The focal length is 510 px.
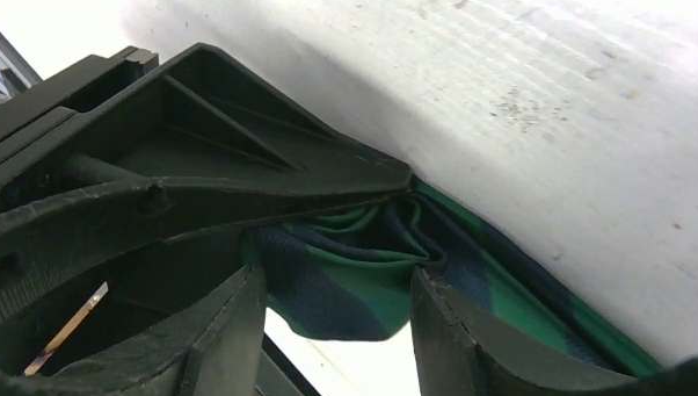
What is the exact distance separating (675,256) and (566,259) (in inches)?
1.08

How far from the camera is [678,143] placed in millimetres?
104

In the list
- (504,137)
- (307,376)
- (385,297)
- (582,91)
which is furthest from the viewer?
(307,376)

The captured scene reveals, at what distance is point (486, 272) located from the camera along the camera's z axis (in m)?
0.153

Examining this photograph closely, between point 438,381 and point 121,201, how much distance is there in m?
0.079

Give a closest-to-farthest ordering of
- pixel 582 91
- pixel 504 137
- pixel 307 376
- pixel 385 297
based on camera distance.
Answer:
pixel 582 91, pixel 504 137, pixel 385 297, pixel 307 376

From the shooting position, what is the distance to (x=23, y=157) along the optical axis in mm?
107

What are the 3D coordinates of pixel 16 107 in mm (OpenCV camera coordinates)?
(-85, -23, 127)

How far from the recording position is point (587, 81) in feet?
0.368

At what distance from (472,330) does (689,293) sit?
0.062 m

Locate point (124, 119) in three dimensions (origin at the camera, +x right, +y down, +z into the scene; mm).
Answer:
(-59, -21, 133)

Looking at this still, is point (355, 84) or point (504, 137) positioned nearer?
point (504, 137)

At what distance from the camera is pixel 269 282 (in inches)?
6.20

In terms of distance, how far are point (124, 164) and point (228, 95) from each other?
0.045 metres

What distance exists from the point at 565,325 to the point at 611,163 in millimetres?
52

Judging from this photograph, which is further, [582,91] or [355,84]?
[355,84]

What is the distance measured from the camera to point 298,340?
306 millimetres

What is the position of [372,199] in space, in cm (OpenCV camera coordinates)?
(0.7, 0.0, 15.5)

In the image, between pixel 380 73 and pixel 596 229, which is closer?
pixel 596 229

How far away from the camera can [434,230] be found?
0.163m

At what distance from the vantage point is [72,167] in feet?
0.378

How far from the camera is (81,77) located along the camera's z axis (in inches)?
5.68

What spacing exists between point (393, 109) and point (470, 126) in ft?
0.092
